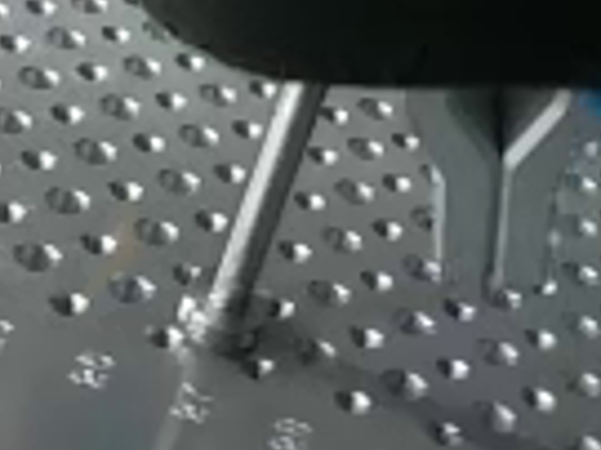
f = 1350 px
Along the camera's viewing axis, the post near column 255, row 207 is 26 cm out.
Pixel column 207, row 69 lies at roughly 35 cm from the camera.
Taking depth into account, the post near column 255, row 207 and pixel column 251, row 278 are 2 cm apart.
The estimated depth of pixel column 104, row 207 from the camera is 30 cm.
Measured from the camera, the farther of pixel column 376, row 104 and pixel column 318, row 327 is pixel column 376, row 104.
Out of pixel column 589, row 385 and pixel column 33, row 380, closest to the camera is pixel column 33, row 380.
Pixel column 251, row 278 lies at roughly 27 cm from the camera.
